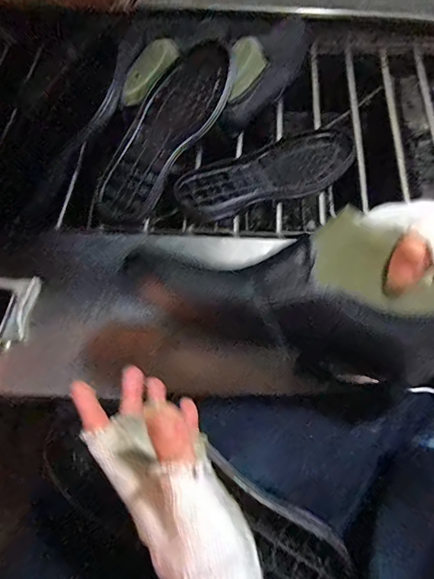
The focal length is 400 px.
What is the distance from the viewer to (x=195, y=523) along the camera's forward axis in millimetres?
232

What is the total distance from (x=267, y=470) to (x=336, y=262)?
212 mm

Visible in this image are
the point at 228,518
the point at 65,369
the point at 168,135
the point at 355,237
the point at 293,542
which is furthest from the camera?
the point at 168,135

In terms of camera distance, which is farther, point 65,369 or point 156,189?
point 156,189

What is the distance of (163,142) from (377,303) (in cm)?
40.5

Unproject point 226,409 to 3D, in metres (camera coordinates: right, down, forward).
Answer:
(0.011, 0.127, 0.429)

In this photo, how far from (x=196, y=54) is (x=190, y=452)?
0.537 m

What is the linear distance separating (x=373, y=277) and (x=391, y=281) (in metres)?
0.014

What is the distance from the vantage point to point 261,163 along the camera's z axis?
0.633m

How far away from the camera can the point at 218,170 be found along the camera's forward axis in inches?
24.71

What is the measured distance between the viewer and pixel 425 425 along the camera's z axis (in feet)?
1.229

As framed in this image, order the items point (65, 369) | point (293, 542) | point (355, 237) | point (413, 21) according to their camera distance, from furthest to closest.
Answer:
point (413, 21) > point (65, 369) > point (293, 542) > point (355, 237)

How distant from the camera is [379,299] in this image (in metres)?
0.323

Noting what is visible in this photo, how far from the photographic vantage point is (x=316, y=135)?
2.120ft

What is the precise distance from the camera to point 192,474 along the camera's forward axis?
237mm

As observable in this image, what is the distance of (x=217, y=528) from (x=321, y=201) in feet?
1.604

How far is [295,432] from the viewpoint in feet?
1.351

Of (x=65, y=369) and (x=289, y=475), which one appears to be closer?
(x=289, y=475)

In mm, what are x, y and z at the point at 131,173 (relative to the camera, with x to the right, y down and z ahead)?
(-126, -170, 592)

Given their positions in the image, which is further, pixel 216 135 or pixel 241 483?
pixel 216 135

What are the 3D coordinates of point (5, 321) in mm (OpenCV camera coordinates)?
(-252, 38, 481)

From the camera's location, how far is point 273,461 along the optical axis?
39.6cm

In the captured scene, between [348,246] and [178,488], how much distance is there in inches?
8.49
